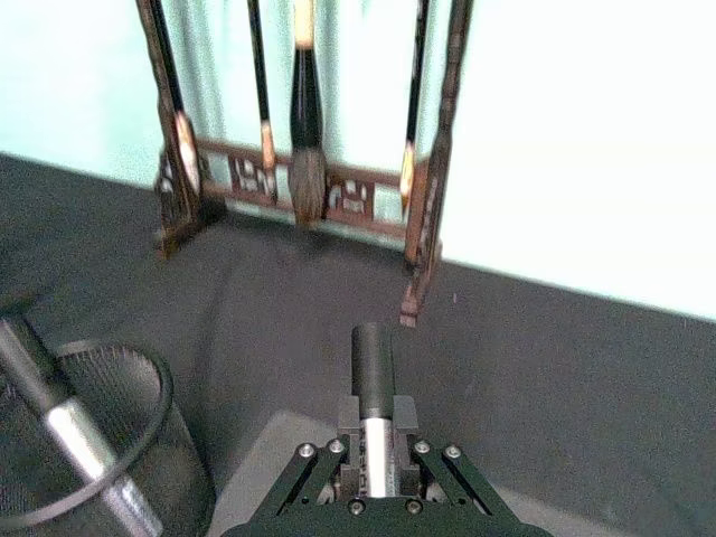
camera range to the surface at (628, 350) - 0.340 m
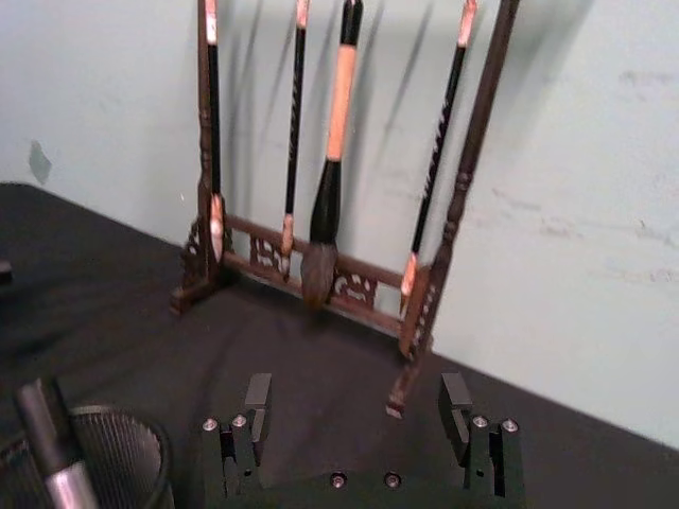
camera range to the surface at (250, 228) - 0.421 m
